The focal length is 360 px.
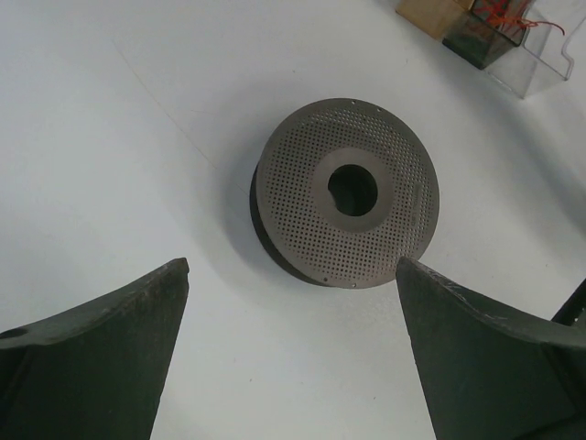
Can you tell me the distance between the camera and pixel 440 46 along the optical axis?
504mm

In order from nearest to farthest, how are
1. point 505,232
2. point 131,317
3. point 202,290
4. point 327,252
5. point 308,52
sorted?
point 131,317 → point 327,252 → point 202,290 → point 308,52 → point 505,232

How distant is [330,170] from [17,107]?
327 millimetres

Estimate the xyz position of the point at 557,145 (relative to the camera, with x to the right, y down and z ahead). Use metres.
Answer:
(0.390, -0.116, 0.529)

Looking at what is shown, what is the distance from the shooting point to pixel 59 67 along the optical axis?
0.380m

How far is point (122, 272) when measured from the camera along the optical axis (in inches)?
14.34

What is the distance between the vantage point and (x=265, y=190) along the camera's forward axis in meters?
0.346

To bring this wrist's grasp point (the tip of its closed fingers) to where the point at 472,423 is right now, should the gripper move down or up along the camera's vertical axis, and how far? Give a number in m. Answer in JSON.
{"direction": "down", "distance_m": 0.031}

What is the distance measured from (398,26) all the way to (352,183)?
0.250m

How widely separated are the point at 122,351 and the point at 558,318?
0.575 meters

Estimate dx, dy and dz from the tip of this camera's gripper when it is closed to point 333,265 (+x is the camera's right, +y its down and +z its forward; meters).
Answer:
(0.039, 0.024, 0.202)

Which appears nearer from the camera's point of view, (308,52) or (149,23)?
(149,23)

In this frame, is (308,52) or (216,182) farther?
(308,52)

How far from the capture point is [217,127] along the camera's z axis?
16.16 inches

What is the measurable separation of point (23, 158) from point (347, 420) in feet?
1.448

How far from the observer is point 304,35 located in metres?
0.455

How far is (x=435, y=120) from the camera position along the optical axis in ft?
1.585

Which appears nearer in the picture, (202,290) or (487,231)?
(202,290)

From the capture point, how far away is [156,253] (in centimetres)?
37.5

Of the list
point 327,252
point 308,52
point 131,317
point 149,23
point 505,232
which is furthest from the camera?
point 505,232

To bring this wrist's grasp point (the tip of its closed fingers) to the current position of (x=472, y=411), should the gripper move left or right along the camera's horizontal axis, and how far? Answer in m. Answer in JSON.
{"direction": "right", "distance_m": 0.045}

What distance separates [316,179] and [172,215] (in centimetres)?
15.9

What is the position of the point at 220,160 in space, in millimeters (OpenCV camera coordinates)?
(-86, -70, 406)

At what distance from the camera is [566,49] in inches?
22.05

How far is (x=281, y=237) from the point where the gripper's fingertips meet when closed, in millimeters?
195

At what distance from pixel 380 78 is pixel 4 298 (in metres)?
0.489

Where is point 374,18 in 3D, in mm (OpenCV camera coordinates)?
(106, -278, 484)
